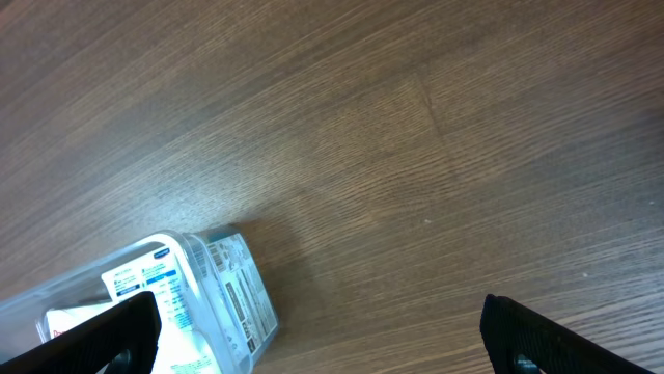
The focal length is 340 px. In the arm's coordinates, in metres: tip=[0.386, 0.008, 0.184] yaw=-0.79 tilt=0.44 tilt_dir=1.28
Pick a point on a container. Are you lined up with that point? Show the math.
Container: pixel (194, 268)
Where the gripper would land: (381, 218)
Offset right in the image ≈ -0.123 m
Offset up in the image ≈ -0.030 m
Image right, in the arm's axes = (cos(yaw), sin(yaw)) = (cos(-0.79), sin(-0.79)) = (0.704, -0.710)
Image up, in the arm's axes = (-sin(yaw), cos(yaw)) = (0.710, 0.704)
Move = offset right × image right + offset up × image up = -0.123 × (0.704, -0.710) + (-0.030) × (0.710, 0.704) = (-0.108, 0.066) m
Target = tip + move = (0.386, 0.008) + (-0.108, 0.066) = (0.278, 0.074) m
Length of the move = √((-0.108)² + 0.066²) = 0.127 m
Lined up (within 0.02 m)? 0.127 ≥ 0.02, so no
